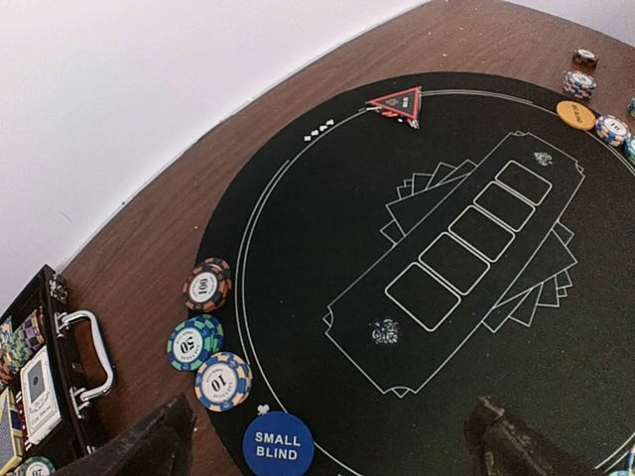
| TCP delta to the blue chip located at column 279, row 448 (cm; count right and down and forward as positive) | -3, 11, 5 |
